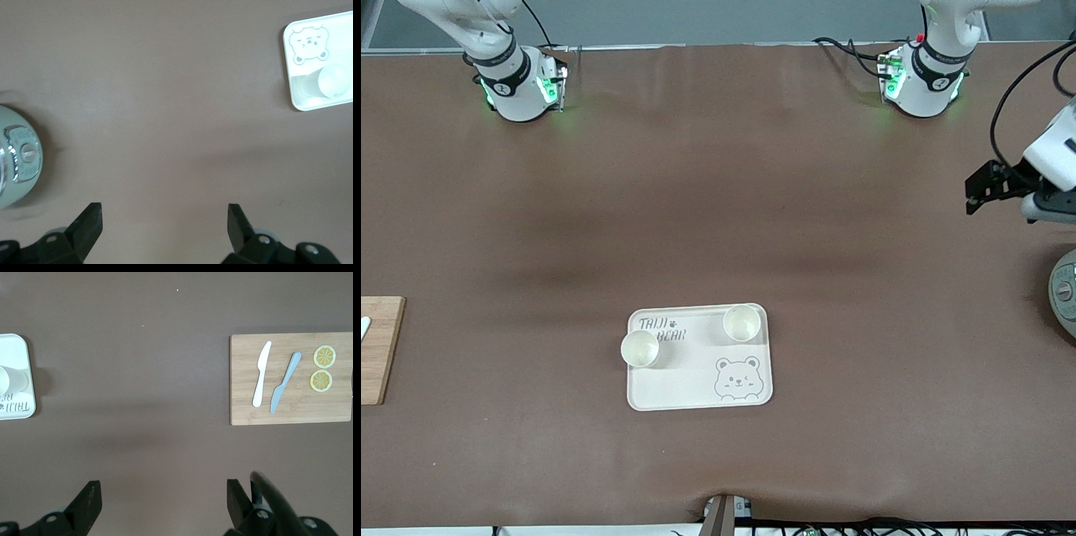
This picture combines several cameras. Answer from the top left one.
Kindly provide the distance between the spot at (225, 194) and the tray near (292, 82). About 33.4 cm apart.
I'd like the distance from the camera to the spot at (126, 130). Roughly 53.6 cm from the viewpoint.
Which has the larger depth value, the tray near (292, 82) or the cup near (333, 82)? the tray
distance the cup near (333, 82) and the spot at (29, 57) Looks like 70.4 cm.
